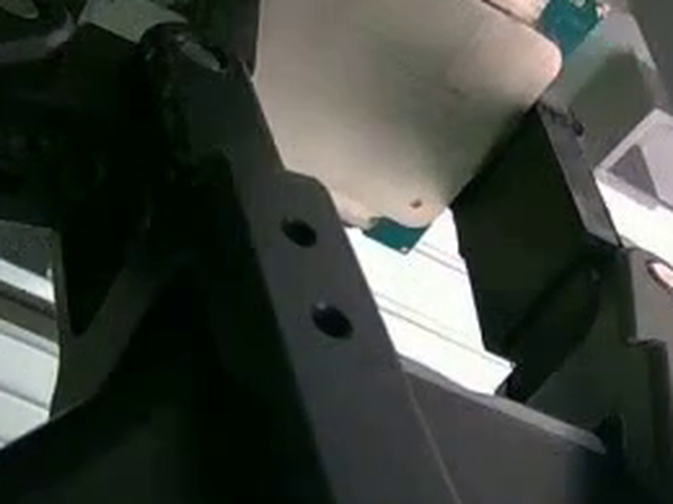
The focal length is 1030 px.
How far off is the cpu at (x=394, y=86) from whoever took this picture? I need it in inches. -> approx. 5.7 inches
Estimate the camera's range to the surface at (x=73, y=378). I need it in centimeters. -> approx. 10.2 centimeters
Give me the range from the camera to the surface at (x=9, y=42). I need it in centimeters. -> approx. 9.7 centimeters
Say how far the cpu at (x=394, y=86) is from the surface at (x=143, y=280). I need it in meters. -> approx. 0.062 meters
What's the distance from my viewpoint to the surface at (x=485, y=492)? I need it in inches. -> approx. 3.3 inches
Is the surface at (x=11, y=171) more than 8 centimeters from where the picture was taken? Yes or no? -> yes
